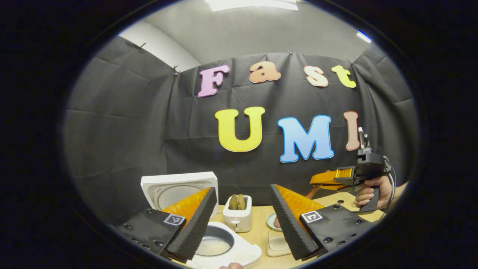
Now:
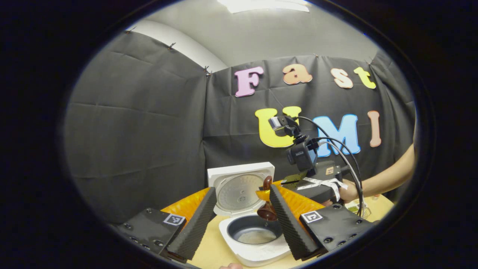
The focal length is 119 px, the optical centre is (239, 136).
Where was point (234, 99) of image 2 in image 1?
[196, 99]
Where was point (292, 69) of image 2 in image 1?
[260, 67]
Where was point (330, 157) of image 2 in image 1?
[298, 163]
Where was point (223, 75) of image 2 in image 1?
[189, 75]
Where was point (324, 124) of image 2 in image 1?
[291, 127]
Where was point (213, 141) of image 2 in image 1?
[174, 144]
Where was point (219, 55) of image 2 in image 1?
[194, 54]
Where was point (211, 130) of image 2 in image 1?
[171, 133]
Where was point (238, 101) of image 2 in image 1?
[200, 102]
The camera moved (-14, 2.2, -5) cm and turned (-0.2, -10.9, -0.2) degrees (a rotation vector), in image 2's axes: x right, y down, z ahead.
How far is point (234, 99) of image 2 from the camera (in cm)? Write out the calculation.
In image 1: (196, 99)
Lens distortion: too large to triangulate
Depth ≈ 102.2 cm
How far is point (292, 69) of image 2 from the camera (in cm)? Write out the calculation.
In image 1: (260, 67)
Lens distortion: too large to triangulate
Depth ≈ 82.6 cm
